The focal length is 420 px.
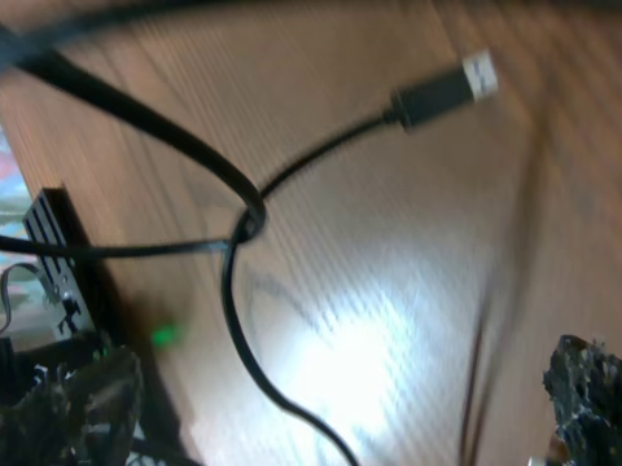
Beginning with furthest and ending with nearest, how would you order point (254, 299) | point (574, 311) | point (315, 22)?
point (254, 299)
point (315, 22)
point (574, 311)

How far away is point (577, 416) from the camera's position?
0.270 feet

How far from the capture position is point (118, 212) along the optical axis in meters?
0.441

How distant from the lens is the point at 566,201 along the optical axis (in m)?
0.225

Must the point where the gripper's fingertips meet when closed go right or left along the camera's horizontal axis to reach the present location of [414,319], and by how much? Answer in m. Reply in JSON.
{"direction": "right", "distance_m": 0.063}

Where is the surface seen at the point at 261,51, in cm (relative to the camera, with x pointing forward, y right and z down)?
(33.5, -3.9, -14.5)

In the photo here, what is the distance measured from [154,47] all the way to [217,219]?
182mm

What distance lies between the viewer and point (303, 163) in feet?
1.040

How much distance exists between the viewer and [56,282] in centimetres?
45.1

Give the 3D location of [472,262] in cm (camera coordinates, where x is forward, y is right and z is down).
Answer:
(25.3, 9.9, 1.8)

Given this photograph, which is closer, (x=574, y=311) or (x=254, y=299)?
(x=574, y=311)

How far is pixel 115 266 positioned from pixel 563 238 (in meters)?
0.407

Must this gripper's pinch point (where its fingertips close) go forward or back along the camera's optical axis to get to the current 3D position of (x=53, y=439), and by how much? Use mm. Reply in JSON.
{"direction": "back", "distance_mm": 21}

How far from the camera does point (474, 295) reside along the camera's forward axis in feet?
0.829

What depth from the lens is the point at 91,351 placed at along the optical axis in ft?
1.350

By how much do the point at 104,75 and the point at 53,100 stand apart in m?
0.100

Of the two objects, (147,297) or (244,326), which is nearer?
(244,326)

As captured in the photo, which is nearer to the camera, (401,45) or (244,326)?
(401,45)

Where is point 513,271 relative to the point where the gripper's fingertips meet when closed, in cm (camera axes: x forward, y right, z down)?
(14.6, 11.4, -1.2)

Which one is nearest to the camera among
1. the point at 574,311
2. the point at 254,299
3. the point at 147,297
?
the point at 574,311

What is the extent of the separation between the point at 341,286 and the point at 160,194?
0.682ft

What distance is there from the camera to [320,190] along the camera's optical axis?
12.20 inches

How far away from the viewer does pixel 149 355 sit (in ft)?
1.382

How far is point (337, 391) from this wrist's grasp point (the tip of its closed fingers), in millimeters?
227

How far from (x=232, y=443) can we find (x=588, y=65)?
379 millimetres

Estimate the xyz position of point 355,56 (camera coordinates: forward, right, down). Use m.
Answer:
(0.291, 0.031, -0.123)

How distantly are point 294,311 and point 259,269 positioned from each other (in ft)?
0.148
